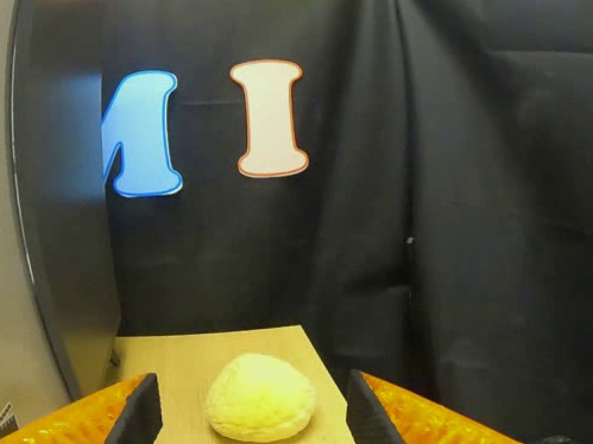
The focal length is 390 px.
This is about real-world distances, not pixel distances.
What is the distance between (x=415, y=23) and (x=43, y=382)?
1150mm

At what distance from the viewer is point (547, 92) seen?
2.135ft

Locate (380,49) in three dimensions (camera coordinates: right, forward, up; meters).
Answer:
(0.237, 0.905, 0.519)

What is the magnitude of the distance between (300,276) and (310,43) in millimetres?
662

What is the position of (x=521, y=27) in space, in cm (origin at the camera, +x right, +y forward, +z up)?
(53.4, 65.4, 49.9)

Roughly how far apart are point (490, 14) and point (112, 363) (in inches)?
48.66

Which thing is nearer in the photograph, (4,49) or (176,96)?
(4,49)

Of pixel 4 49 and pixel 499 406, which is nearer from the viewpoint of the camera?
pixel 4 49

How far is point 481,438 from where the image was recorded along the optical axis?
87 millimetres

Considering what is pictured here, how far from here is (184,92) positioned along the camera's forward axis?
76.4cm

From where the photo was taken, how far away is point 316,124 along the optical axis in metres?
0.88

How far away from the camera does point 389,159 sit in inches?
36.23

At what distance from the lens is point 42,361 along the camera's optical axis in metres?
0.29

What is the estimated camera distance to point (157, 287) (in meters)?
0.79

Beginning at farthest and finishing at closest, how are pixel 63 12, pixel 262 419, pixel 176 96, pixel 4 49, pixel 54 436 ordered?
pixel 176 96 > pixel 262 419 > pixel 63 12 > pixel 4 49 > pixel 54 436

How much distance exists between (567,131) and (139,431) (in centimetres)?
87.6

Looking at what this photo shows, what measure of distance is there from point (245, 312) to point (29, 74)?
2.462 ft

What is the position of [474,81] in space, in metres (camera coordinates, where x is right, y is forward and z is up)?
(0.438, 0.790, 0.380)

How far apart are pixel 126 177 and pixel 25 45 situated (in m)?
0.48

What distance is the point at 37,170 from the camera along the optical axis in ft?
0.98

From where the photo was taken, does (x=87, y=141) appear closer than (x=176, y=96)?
Yes

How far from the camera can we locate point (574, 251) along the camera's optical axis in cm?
65.3

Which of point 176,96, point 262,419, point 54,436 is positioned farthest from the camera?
point 176,96
